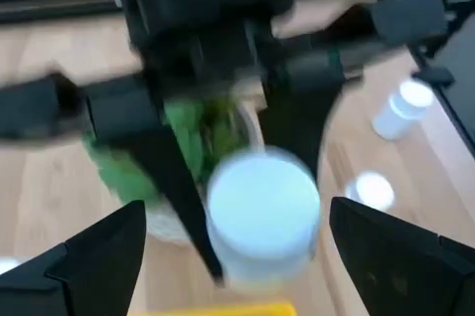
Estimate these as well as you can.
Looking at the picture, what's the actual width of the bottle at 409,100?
About 4 centimetres
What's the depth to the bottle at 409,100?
About 37 centimetres
